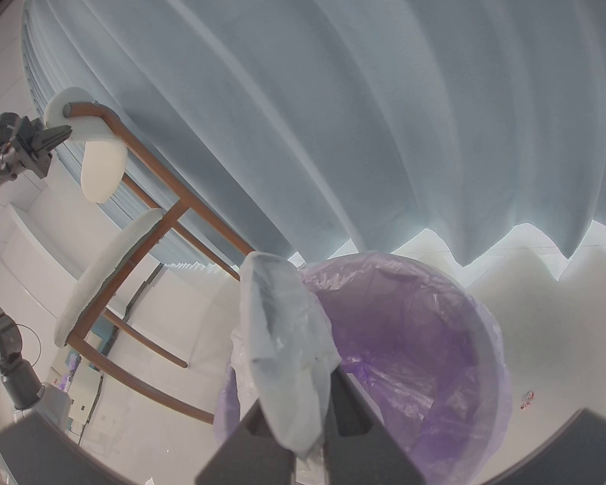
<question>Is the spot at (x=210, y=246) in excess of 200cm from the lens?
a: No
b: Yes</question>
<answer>a: No</answer>
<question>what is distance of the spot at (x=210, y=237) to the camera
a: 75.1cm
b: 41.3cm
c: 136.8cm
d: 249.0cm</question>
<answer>a: 75.1cm</answer>
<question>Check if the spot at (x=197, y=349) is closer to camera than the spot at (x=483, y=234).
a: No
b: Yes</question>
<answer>a: No</answer>
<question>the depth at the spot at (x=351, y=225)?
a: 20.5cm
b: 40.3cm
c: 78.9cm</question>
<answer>b: 40.3cm</answer>
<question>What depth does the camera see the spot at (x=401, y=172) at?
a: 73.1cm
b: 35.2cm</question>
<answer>b: 35.2cm</answer>
